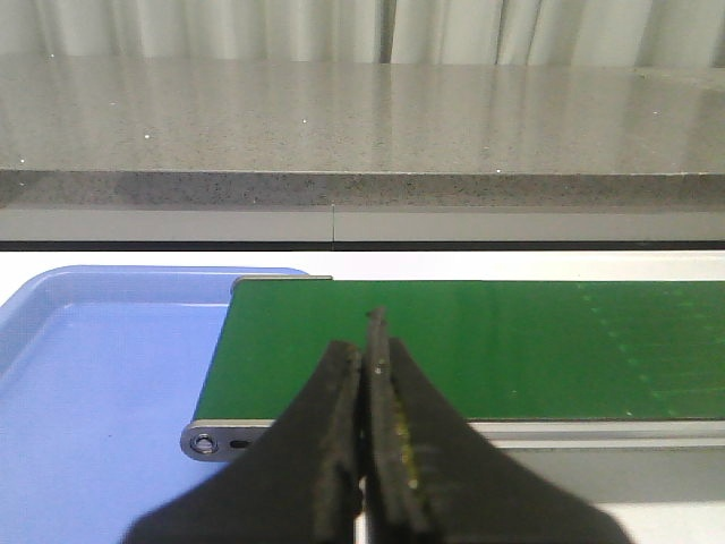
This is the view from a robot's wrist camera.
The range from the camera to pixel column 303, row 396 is 4 inches.
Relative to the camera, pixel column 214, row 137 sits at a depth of 26 inches.
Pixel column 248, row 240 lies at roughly 24 inches from the camera.
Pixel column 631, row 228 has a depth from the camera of 24 inches.
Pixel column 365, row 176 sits 23 inches from the camera.
